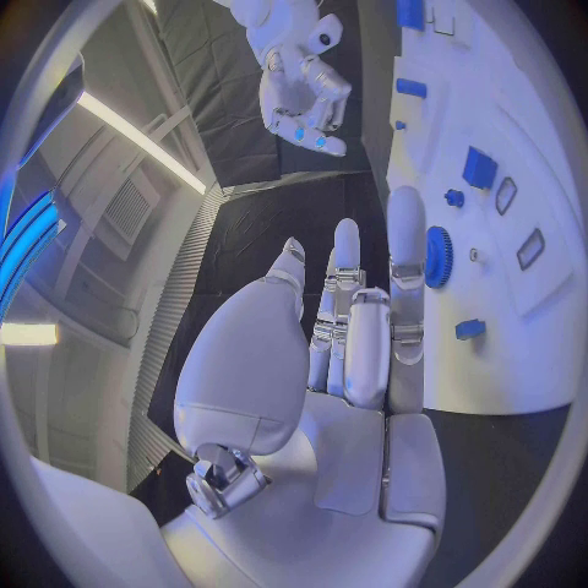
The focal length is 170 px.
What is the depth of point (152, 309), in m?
1.276
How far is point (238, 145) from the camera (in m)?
1.044
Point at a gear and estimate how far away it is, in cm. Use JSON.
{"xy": [439, 256], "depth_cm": 14.3}
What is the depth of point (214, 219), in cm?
133.0
